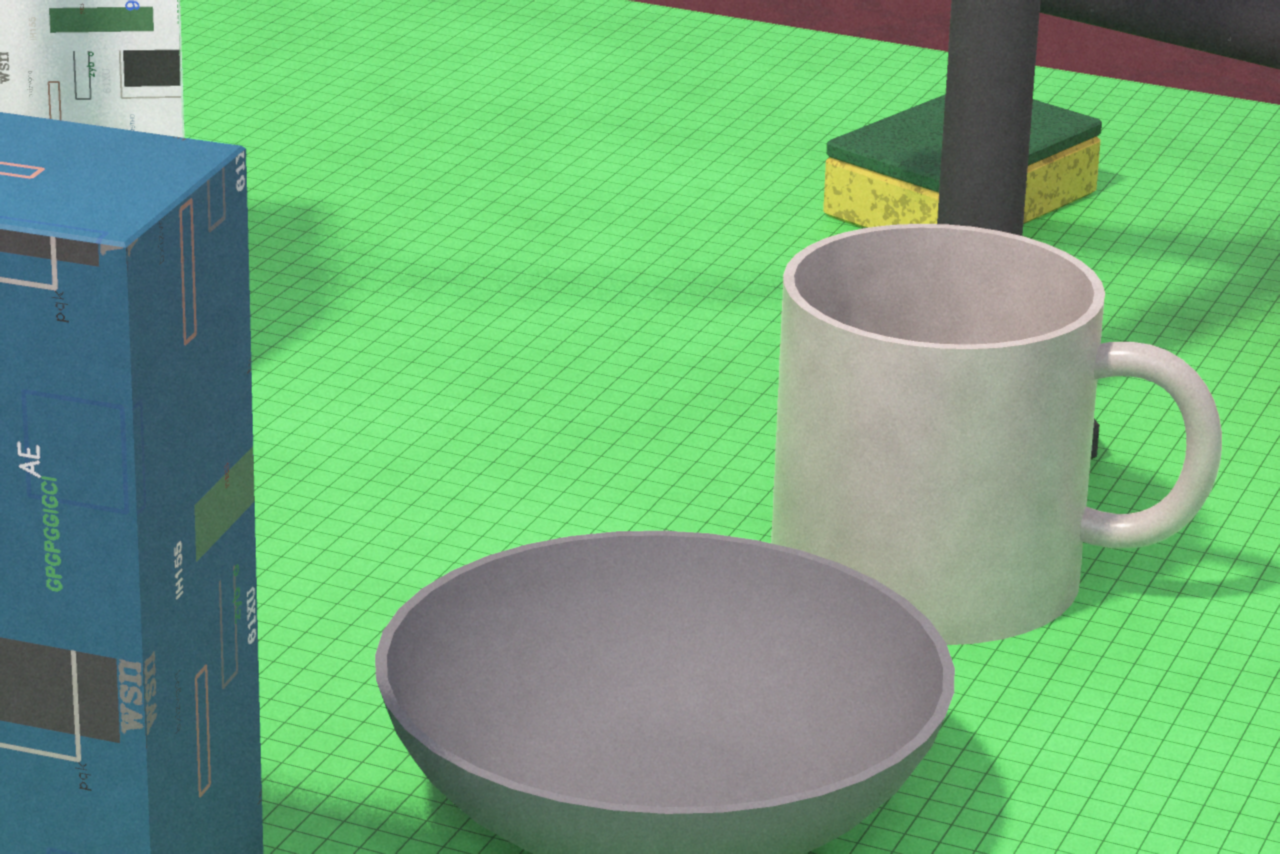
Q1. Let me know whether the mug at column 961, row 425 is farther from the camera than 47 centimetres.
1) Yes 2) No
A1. 1

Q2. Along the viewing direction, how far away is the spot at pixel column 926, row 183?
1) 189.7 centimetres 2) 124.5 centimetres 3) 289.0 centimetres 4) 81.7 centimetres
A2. 2

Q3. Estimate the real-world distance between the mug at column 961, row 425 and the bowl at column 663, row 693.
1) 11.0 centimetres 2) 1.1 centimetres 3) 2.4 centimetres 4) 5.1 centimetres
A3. 1

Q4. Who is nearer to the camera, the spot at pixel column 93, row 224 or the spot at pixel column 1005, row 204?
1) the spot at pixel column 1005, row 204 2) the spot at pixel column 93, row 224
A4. 2

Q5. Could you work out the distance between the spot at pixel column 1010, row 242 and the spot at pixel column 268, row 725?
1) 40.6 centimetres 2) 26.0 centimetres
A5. 2

